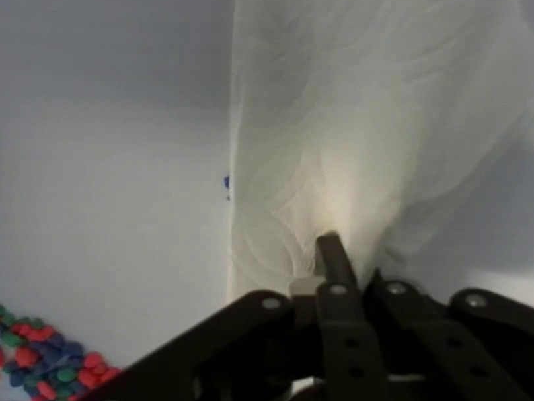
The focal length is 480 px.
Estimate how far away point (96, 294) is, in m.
0.184
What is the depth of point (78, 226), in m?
0.177
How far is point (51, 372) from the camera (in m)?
0.192
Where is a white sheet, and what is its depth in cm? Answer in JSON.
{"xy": [395, 67], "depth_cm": 15.2}
